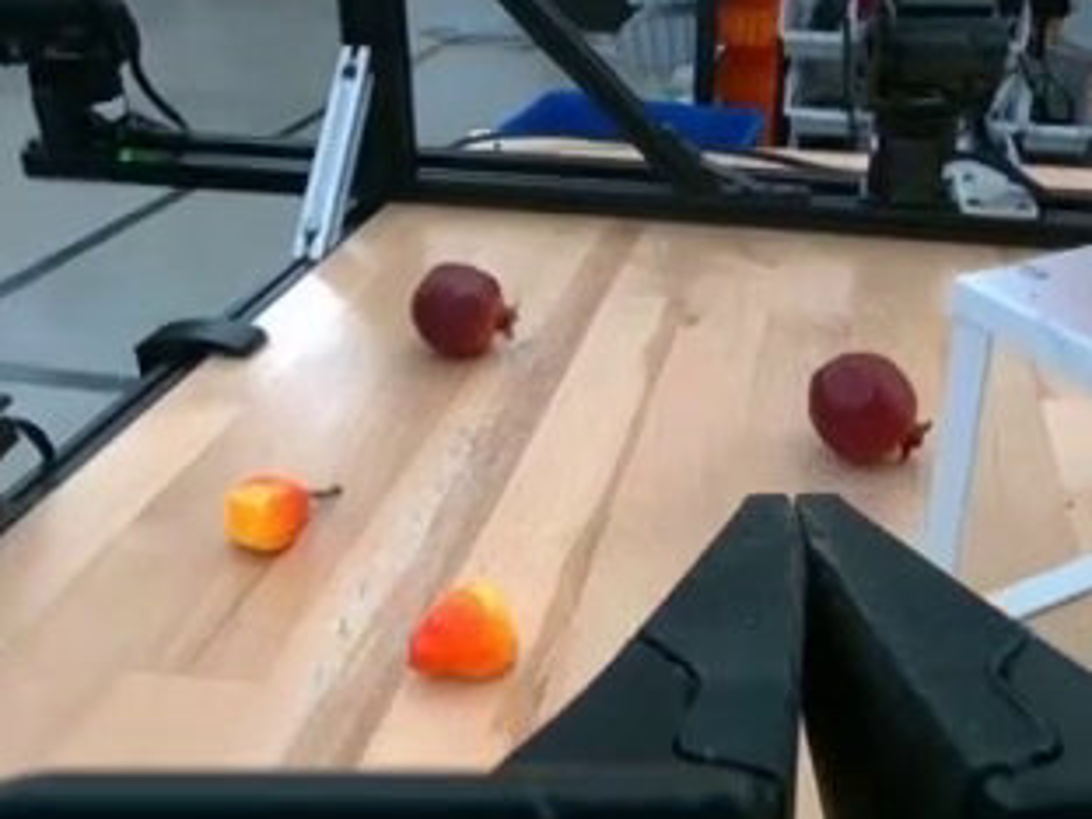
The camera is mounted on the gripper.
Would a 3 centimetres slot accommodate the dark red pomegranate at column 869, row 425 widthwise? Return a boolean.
false
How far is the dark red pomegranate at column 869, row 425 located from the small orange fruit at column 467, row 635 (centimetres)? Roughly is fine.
Looks like 20 centimetres.
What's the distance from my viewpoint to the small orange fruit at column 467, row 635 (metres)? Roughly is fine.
Maybe 0.37 metres.
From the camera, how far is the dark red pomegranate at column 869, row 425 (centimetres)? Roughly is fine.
About 48 centimetres.
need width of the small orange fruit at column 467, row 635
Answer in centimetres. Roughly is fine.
Probably around 3 centimetres.
